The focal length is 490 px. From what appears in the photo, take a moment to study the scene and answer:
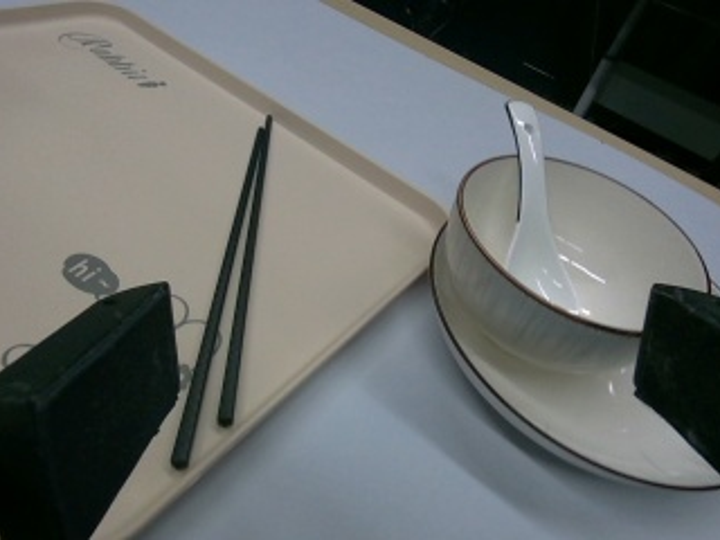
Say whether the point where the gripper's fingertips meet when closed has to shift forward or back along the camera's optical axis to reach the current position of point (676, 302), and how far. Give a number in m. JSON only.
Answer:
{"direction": "back", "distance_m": 0.028}

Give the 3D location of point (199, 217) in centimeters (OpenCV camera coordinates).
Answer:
(-9.0, -3.0, 27.4)

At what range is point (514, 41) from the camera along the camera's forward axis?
169.6cm

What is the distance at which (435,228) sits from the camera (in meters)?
0.304

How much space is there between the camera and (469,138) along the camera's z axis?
0.398 meters

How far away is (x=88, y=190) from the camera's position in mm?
270

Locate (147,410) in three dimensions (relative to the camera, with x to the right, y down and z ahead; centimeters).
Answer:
(-3.5, 2.3, 8.0)

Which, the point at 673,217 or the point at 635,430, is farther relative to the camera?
the point at 673,217

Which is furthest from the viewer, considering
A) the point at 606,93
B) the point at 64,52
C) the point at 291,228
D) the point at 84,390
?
the point at 606,93

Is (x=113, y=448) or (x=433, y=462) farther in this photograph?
(x=433, y=462)

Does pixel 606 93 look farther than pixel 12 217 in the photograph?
Yes

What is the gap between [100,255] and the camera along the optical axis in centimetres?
24.2

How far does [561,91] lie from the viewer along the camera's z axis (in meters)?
1.673

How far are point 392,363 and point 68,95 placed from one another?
0.916 ft

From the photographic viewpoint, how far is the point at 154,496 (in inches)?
6.82

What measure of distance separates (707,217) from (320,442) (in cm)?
36.7

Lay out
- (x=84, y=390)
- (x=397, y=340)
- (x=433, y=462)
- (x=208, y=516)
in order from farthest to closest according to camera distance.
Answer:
(x=397, y=340)
(x=433, y=462)
(x=208, y=516)
(x=84, y=390)

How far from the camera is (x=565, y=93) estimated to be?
5.487 feet

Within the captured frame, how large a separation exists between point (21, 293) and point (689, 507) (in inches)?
12.34

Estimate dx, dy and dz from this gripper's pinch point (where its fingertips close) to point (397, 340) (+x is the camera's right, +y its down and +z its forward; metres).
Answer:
(0.009, 0.027, 0.133)

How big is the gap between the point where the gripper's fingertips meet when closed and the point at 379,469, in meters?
0.113

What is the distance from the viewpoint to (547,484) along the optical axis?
0.208m

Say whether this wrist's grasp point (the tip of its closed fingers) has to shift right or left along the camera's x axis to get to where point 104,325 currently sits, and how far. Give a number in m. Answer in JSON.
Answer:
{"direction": "left", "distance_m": 0.048}

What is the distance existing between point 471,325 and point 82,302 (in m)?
0.179

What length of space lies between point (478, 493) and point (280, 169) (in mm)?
220

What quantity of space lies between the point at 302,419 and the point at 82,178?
0.189 metres

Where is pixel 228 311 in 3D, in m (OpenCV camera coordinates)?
(-0.063, 0.020, 0.236)
